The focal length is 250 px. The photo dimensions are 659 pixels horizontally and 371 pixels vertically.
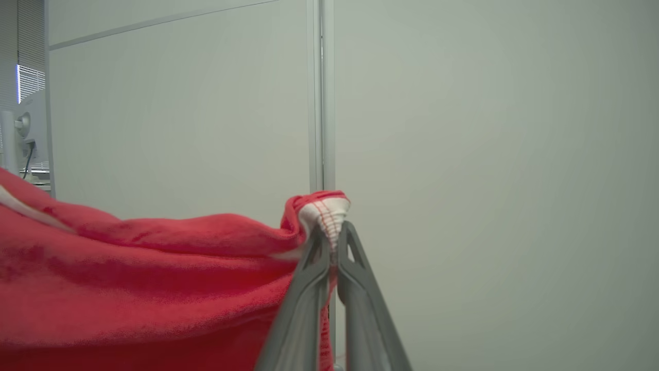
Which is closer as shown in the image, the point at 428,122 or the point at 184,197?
the point at 428,122

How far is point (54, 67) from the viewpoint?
86.7 cm

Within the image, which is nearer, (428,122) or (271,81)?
(428,122)

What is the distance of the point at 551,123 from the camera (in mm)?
554

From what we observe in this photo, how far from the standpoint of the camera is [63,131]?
2.865 ft

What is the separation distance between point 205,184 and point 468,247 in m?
0.75

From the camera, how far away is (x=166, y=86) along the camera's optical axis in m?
0.77

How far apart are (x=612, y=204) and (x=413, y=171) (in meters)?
0.45

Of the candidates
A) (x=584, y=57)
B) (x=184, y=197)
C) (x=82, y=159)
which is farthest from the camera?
(x=82, y=159)

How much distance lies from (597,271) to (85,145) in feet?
5.08

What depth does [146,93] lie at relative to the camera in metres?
0.79

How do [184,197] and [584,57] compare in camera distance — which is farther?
[184,197]

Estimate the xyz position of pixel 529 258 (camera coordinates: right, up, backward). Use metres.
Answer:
(0.478, -0.127, -0.595)

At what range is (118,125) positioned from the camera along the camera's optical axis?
82.2 cm

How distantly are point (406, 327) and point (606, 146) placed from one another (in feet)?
2.06

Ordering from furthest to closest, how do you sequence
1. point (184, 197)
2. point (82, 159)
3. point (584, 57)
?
1. point (82, 159)
2. point (184, 197)
3. point (584, 57)

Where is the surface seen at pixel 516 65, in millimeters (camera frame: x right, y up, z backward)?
(427, 321, -563)

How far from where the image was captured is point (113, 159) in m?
0.83

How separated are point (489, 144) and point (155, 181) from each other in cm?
95.9

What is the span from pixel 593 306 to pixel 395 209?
51.5cm

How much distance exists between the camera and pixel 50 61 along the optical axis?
2.854 feet

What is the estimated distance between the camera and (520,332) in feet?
1.98

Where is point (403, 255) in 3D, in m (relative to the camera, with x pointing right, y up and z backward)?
(0.194, -0.129, -0.658)
